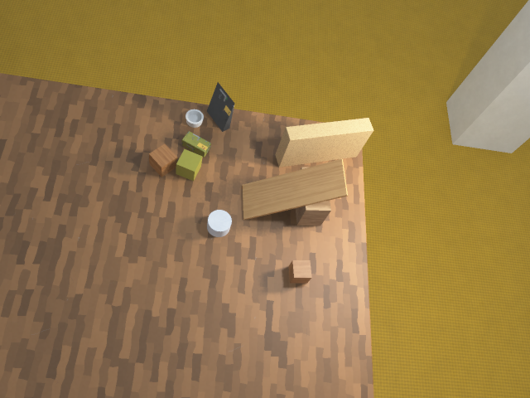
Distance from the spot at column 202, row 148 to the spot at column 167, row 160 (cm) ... 7.8
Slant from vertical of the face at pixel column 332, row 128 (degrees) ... 90
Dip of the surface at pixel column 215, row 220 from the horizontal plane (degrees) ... 0
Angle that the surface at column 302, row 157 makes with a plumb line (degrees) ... 0
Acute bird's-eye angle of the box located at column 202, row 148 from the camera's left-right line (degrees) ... 27
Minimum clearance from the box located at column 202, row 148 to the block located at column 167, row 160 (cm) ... 3.8
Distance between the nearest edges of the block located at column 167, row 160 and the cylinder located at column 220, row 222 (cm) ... 12.2
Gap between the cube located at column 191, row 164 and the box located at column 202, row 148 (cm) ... 2.0
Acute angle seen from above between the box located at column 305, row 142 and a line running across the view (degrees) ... 14
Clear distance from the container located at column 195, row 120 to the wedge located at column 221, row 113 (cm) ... 1.9
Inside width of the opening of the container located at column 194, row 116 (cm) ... 2.9
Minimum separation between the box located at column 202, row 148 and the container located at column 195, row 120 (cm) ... 2.2
